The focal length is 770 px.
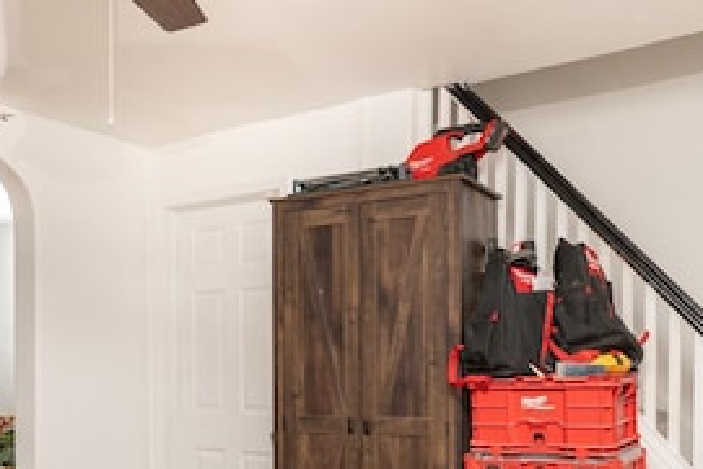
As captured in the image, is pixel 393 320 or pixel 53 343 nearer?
pixel 393 320

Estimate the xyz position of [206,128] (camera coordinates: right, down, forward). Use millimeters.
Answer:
(-734, -514, 4059)

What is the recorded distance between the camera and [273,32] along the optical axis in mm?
2984

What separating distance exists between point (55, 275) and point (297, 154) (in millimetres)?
1319

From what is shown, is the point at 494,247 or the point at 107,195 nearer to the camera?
the point at 494,247

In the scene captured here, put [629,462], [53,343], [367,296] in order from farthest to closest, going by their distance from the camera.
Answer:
[53,343], [367,296], [629,462]

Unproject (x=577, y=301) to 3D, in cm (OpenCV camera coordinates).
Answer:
(78, 24, 266)

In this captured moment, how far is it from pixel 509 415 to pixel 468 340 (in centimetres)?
31

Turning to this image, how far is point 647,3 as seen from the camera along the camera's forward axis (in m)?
2.78

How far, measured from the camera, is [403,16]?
2.87 m

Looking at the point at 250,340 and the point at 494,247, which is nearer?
the point at 494,247

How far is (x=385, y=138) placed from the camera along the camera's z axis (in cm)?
359

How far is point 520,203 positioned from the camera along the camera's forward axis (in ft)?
11.0

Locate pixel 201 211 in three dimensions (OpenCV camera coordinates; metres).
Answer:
(-0.80, -0.11, 4.21)

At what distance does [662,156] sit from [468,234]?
130 cm

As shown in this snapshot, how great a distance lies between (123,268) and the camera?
417cm

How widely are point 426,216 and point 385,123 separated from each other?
849 mm

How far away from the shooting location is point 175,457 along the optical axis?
407 cm

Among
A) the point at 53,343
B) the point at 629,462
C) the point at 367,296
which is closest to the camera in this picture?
the point at 629,462

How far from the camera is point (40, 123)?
386 centimetres

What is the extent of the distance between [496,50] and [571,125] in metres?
0.93

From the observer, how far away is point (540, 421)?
99.6 inches

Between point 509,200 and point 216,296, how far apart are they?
1.61m
